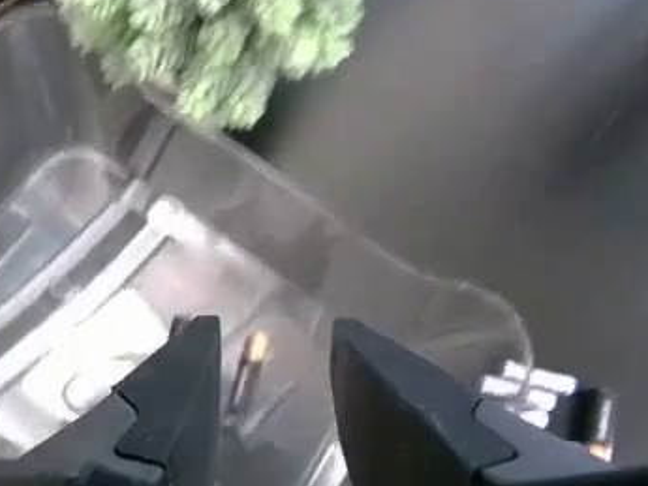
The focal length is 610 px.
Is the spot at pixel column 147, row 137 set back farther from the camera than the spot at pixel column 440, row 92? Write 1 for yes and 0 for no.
0

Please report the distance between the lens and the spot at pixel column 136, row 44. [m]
0.249m

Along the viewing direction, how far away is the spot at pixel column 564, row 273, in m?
0.398m

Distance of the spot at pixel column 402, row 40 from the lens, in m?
0.415m

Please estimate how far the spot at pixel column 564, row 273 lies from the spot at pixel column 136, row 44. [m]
0.287m

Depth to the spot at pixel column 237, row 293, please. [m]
0.336m

